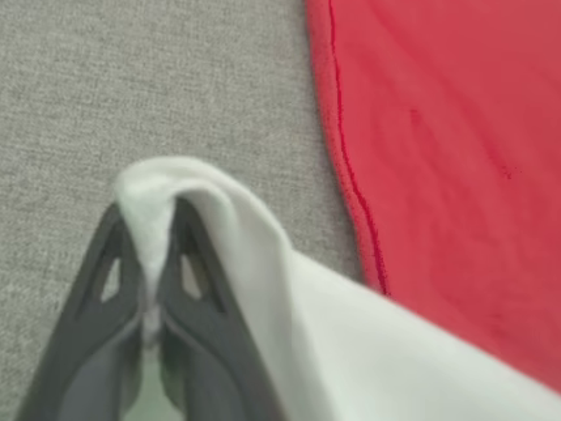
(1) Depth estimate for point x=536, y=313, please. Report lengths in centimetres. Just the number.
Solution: 16.8
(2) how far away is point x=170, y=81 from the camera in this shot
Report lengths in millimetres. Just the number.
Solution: 183
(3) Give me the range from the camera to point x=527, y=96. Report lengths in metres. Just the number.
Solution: 0.231
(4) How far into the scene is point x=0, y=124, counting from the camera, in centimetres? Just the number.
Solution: 15.1
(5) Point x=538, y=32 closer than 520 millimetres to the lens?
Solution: Yes
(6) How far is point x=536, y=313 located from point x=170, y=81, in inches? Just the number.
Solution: 4.3
